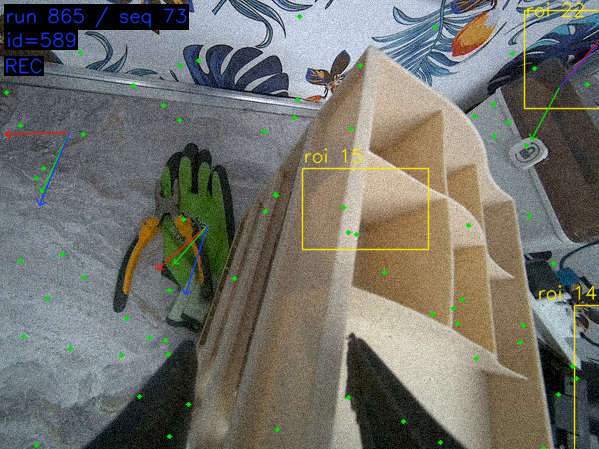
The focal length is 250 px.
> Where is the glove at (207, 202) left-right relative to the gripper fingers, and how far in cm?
My estimate is 9.3 centimetres left.
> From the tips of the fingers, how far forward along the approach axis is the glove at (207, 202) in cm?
26.1 centimetres forward.
